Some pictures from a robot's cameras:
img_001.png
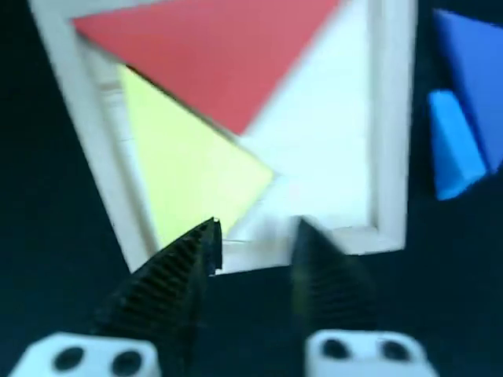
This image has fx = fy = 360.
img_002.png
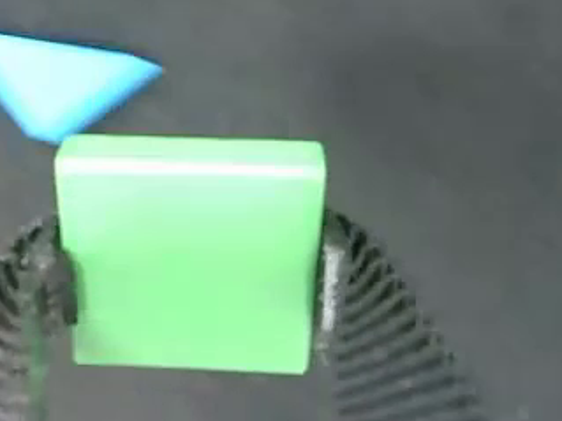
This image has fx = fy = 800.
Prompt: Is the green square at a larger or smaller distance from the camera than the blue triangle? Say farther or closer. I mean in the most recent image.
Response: closer

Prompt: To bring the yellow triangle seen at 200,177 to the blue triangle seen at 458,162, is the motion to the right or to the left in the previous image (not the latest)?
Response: right

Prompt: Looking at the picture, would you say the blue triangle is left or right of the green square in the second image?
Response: left

